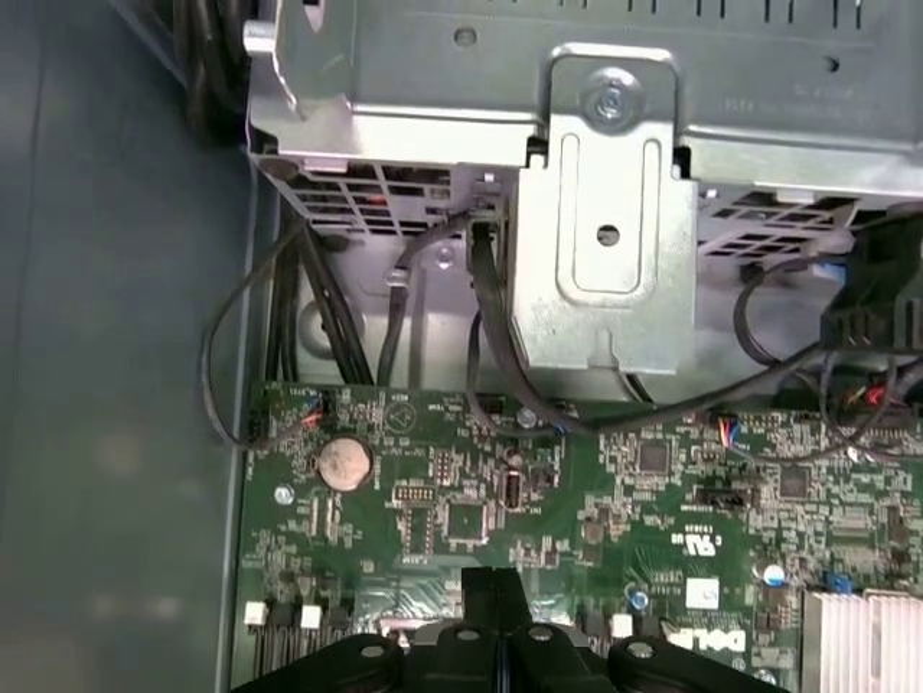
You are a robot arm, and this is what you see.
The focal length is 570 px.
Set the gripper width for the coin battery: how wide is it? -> 2.2 cm
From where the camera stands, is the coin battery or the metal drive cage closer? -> the metal drive cage
